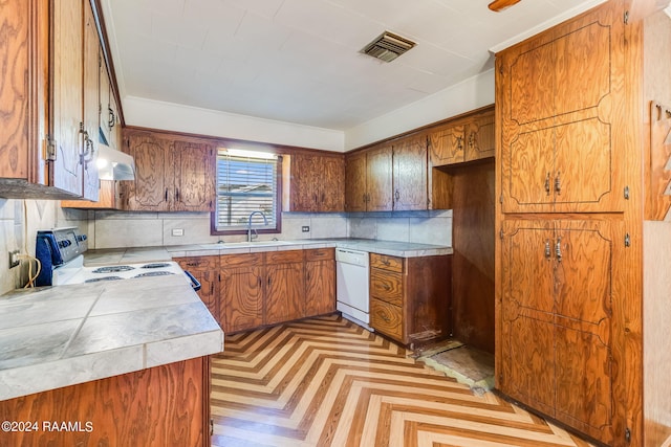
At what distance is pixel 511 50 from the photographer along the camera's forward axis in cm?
210

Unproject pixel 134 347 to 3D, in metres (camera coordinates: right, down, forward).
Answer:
(-0.49, 0.30, 0.76)

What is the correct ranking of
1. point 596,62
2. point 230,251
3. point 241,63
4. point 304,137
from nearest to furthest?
1. point 596,62
2. point 241,63
3. point 230,251
4. point 304,137

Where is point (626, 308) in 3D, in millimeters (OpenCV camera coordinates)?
(1491, 435, 1604)

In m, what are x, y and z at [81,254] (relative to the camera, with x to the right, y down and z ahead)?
(-1.77, 0.22, 2.18)

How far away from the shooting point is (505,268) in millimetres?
2145

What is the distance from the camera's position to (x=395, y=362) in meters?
2.72

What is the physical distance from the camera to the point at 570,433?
5.99 ft

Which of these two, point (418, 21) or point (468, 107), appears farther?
point (468, 107)

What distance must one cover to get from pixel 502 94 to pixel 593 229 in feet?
3.43

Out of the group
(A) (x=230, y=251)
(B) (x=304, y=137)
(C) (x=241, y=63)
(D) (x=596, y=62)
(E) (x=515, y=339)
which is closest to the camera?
(D) (x=596, y=62)

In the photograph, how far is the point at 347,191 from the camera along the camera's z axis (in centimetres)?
439

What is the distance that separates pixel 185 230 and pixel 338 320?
2085 mm

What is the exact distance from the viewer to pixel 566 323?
184 cm

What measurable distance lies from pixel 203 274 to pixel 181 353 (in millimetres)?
2521

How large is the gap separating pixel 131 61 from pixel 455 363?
364cm

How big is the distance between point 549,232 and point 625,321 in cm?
57

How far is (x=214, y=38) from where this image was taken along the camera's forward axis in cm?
217

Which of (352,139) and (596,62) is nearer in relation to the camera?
(596,62)

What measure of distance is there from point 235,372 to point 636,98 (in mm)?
3109

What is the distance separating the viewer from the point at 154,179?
322cm

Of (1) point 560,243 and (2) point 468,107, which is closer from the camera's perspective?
(1) point 560,243

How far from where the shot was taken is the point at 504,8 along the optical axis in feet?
5.61
